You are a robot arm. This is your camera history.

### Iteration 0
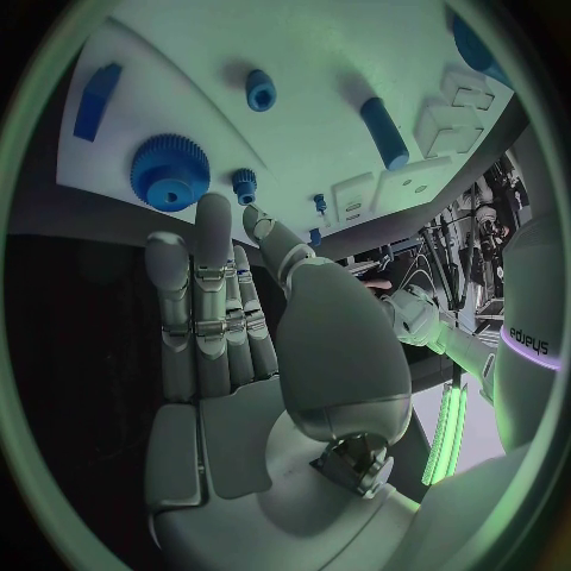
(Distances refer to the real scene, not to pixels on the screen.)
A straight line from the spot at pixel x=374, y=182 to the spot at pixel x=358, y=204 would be 4.3 cm long.

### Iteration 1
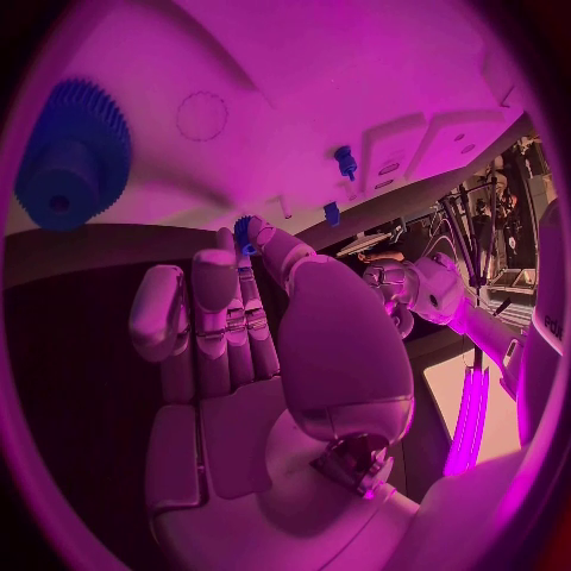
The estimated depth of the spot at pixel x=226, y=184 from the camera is 10.2 cm.

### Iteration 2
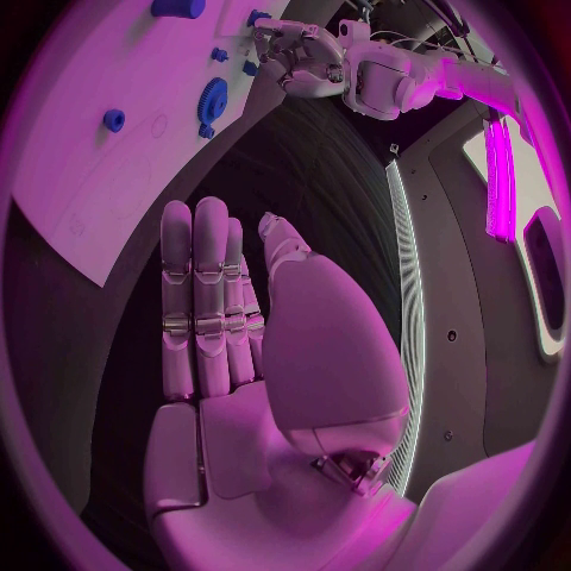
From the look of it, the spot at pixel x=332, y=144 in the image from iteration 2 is 125.6 cm from the camera.
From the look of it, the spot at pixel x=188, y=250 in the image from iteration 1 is 19.8 cm from the camera.
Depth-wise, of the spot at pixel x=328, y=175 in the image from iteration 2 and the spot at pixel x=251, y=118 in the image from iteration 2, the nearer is the spot at pixel x=251, y=118 in the image from iteration 2.
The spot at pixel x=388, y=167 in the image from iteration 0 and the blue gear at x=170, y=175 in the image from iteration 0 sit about 13.2 cm from each other.
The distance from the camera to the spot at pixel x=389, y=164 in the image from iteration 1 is 11.6 cm.
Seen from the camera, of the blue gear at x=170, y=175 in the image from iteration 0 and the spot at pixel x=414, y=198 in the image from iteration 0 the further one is the spot at pixel x=414, y=198 in the image from iteration 0.
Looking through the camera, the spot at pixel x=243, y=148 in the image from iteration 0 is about 10.0 cm away.
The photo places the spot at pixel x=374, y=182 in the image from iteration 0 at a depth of 16.3 cm.
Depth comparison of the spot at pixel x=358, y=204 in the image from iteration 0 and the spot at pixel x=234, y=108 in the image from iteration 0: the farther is the spot at pixel x=358, y=204 in the image from iteration 0.
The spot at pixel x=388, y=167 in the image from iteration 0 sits 6.9 cm from the camera.
